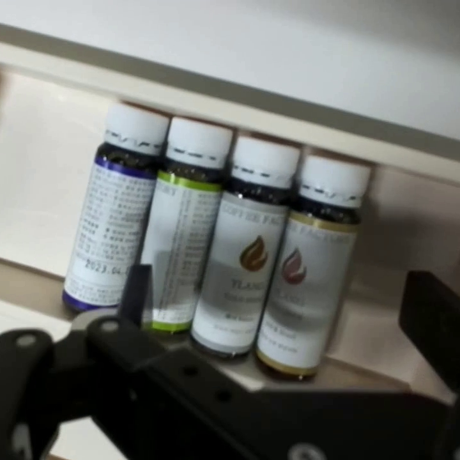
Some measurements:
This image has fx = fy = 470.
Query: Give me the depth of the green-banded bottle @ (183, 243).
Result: 17.0 cm
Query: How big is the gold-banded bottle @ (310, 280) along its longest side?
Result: 8.0 cm
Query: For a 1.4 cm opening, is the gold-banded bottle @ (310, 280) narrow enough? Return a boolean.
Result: false
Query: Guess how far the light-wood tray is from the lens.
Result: 16.5 cm
